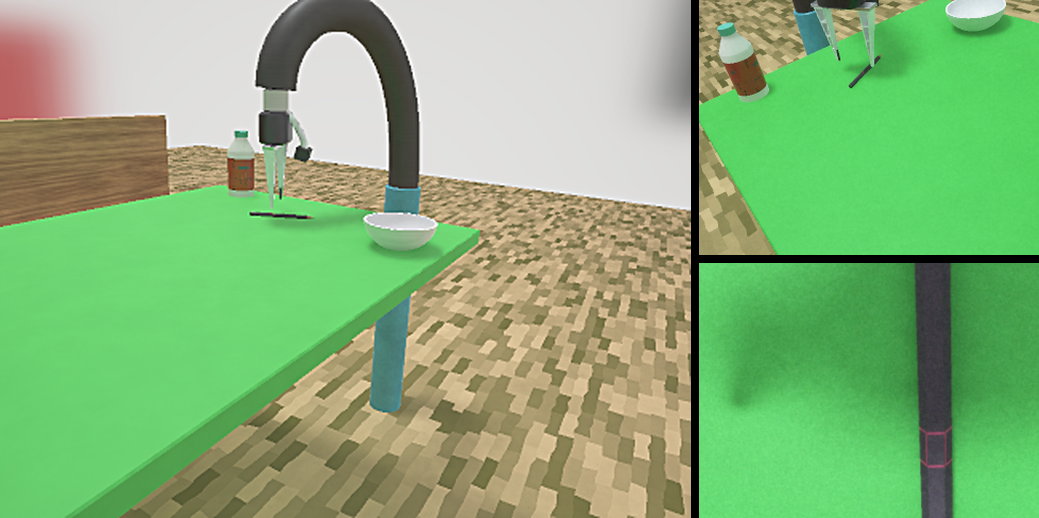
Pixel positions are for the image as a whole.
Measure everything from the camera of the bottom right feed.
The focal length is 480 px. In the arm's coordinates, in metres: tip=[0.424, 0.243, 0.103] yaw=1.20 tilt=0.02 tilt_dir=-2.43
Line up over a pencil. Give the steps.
Pencil: pixel (934, 344)
Spot straight below the gripper: (880, 416)
Gap right in the picture ≈ 0.013 m
Gap up in the picture ≈ 0.021 m
Picture right, in the arm's axes = (cos(yaw), sin(yaw)) = (cos(1.20), sin(1.20)) = (0.362, 0.932)
Picture up, in the arm's axes = (-sin(yaw), cos(yaw)) = (-0.932, 0.362)
Move = gap right * picture right + gap up * picture up = 0.013 * (0.362, 0.932) + 0.021 * (-0.932, 0.362) = (-0.015, 0.020) m
New position = tip + move = (0.424, 0.243) + (-0.015, 0.020) = (0.409, 0.263) m
Distance to move = sqrt((-0.015)^2 + 0.020^2) = 0.025 m
Lined up before the move (within 0.02 m)? 0.025 >= 0.02, so no
